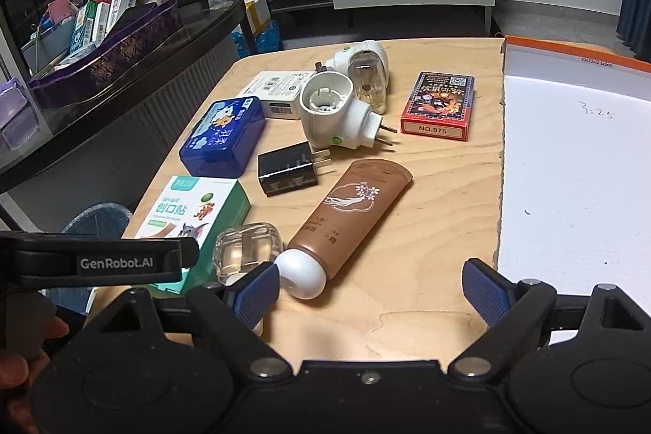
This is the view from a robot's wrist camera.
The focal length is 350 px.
Find the true width of the brown hand cream tube at 369,185.

36 millimeters.

How far away does the brown hand cream tube at 369,185 sit from the point where this was shot?

244 millimeters.

